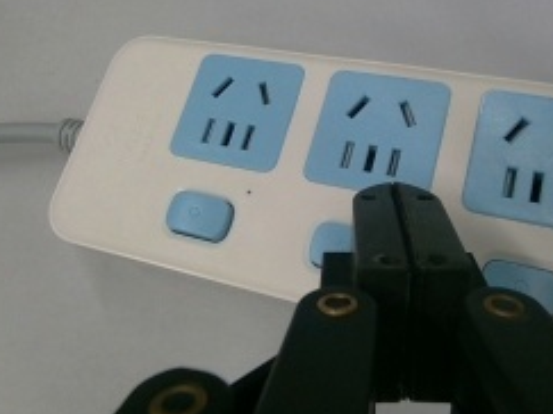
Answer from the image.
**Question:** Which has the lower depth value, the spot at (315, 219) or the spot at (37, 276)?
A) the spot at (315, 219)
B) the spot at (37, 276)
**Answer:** A)

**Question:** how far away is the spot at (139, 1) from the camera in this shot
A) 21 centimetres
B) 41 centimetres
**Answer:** A)

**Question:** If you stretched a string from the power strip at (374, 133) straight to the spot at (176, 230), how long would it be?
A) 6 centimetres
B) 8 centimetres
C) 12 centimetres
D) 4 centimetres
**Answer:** A)

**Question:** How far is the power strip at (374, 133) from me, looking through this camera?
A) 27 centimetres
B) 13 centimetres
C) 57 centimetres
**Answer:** B)

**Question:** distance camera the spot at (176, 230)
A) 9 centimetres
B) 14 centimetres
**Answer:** B)

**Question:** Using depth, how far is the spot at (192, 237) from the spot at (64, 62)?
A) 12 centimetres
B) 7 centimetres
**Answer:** A)

